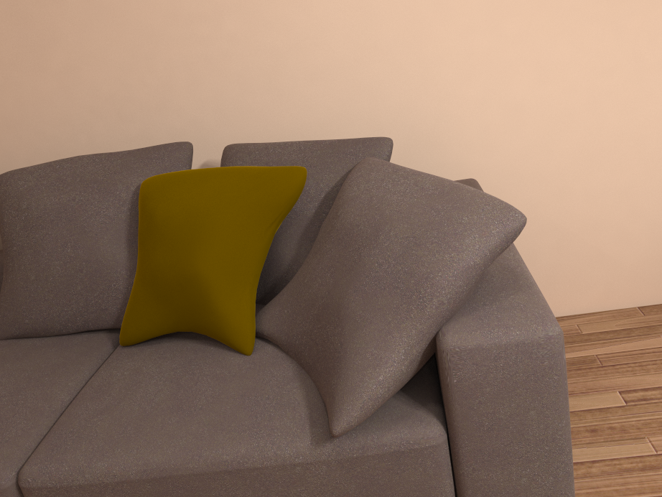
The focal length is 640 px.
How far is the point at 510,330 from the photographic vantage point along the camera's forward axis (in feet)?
4.30

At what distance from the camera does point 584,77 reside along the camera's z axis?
248cm

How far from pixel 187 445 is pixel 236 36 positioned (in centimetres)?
166

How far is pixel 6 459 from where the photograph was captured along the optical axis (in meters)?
1.57

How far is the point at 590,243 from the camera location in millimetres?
2713

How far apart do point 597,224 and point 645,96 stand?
545 millimetres

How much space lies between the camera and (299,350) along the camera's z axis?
167 cm

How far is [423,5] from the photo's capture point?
7.96 feet

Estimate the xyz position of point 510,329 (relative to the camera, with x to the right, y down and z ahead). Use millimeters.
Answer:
(370, 167, 1313)

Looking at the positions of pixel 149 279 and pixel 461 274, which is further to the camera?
pixel 149 279

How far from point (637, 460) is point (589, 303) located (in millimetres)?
977

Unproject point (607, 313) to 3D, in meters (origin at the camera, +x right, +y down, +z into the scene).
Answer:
(1.22, 0.29, 2.79)

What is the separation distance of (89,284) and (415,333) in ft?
4.05

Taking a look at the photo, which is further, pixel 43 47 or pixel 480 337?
pixel 43 47

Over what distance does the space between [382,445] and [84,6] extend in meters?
2.09

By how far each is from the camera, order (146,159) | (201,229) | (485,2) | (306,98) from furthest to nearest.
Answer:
(306,98) → (485,2) → (146,159) → (201,229)

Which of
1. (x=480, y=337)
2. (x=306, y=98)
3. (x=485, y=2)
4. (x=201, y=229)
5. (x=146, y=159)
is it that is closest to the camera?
(x=480, y=337)

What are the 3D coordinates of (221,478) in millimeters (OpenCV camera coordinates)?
(-248, 522, 1456)

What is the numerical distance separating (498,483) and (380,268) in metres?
0.54

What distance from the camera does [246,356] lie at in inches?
70.0

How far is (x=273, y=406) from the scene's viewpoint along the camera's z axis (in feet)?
5.10

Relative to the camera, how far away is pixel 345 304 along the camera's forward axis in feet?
4.86

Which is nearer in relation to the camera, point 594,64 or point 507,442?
point 507,442
